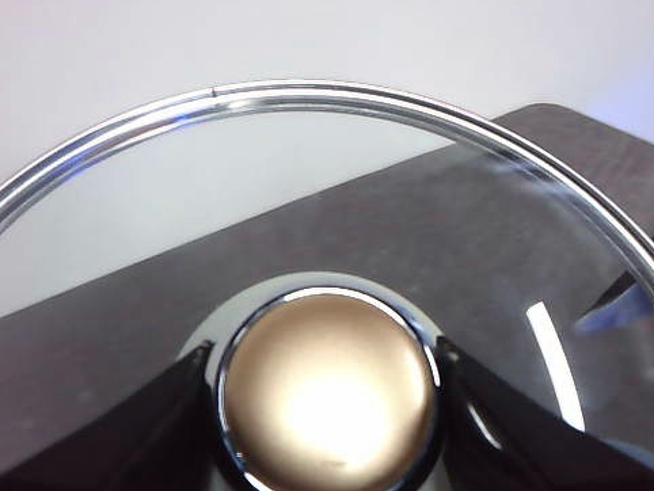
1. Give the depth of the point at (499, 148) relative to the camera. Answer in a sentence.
The point at (499, 148) is at a depth of 0.208 metres.
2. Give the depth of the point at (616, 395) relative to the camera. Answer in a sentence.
The point at (616, 395) is at a depth of 0.564 metres.
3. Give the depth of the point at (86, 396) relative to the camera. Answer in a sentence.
The point at (86, 396) is at a depth of 0.698 metres.
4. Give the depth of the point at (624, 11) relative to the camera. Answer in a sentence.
The point at (624, 11) is at a depth of 1.110 metres.
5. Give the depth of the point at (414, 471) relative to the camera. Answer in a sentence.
The point at (414, 471) is at a depth of 0.096 metres.
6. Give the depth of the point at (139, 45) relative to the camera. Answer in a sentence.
The point at (139, 45) is at a depth of 0.715 metres.
